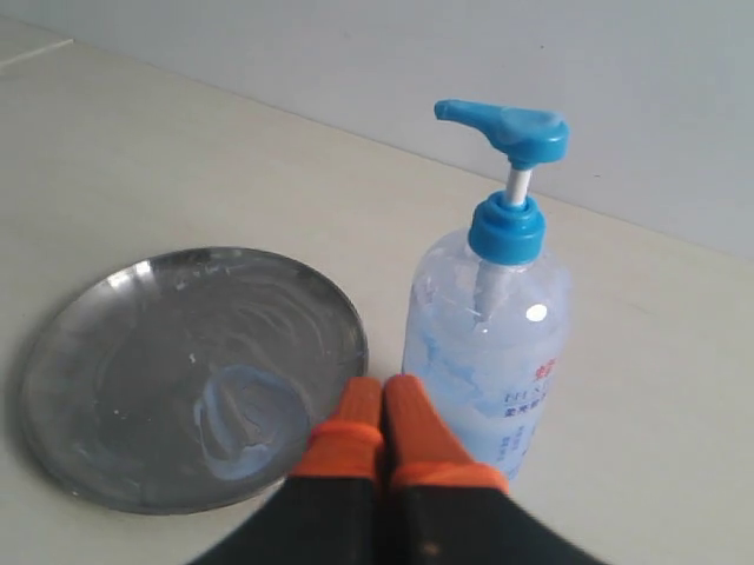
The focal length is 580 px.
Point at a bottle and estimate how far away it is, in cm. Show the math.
Pixel: (488, 308)
Endpoints: (413, 281), (567, 300)
Apparent size = √((567 − 413)² + (300 − 281)²) = 155 px
Real size ≈ 8.0 cm
Distance from the camera = focal length × real size ÷ apparent size = 580 × 8.0 ÷ 155 = 29.9 cm
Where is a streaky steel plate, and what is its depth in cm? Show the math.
Pixel: (177, 389)
Endpoints: (91, 500), (277, 254)
Apparent size = √((277 − 91)² + (500 − 254)²) = 308 px
Real size ≈ 26.1 cm
Distance from the camera = focal length × real size ÷ apparent size = 580 × 26.1 ÷ 308 = 49.1 cm
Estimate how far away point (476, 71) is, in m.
0.651
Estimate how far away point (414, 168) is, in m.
0.725
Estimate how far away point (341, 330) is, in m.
0.507
